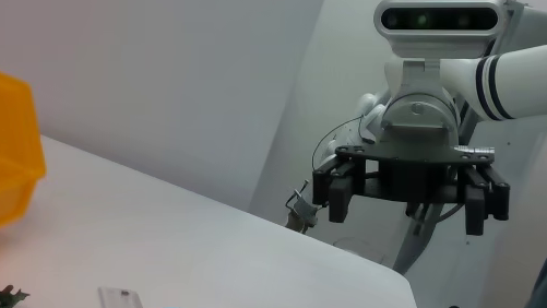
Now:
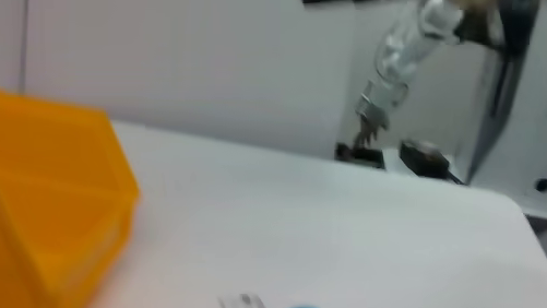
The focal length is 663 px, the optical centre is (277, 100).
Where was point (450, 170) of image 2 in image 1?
hidden
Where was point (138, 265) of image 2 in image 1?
[27, 246]
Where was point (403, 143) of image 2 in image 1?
hidden
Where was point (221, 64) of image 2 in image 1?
[156, 102]
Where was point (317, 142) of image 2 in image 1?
[235, 198]
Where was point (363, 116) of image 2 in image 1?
[292, 210]
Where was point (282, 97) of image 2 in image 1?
[208, 144]
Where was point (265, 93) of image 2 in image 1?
[193, 137]
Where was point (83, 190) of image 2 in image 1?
out of view
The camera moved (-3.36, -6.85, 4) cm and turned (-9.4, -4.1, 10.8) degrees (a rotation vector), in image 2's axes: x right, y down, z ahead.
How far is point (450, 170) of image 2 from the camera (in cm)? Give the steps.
Match in image 1: hidden, so can't triangulate
Depth by eye ≈ 215.7 cm
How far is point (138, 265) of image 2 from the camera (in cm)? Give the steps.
Match in image 1: (27, 246)
Lens distortion: small
With the camera's turn undone = (27, 246) rotated by (9.4, 4.1, -10.8) degrees = (106, 171)
Disparity in y = 171 - 265 = -94 px
Pixels from centre = 171 - 100 = 71 px
Depth = (focal length · move down - pixels from centre · move ahead) / disparity = (663 · (-6.85) - 71 · 4) / (-94) = (-4541.55 - 284) / (-94) = -4825.55 / (-94) = 51.3 cm
